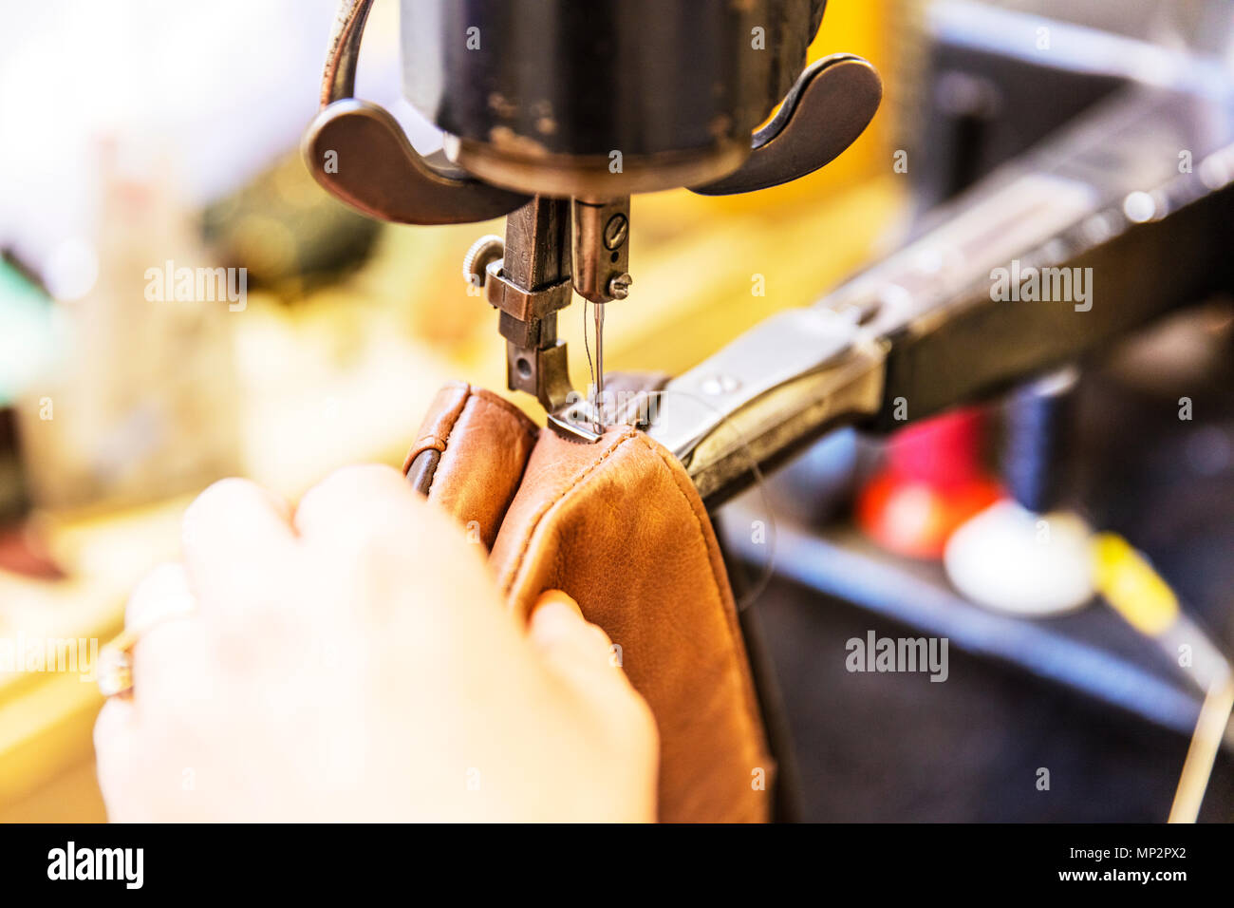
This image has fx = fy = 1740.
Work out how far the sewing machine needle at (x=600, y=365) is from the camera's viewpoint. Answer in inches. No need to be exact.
16 inches
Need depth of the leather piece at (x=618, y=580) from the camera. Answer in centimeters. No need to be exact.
38 centimeters
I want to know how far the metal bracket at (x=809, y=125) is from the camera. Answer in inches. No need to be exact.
15 inches
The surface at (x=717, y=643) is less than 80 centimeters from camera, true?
yes
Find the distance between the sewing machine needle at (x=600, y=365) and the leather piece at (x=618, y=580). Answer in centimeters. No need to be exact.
5 centimeters
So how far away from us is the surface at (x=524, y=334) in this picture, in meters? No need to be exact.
0.39 meters
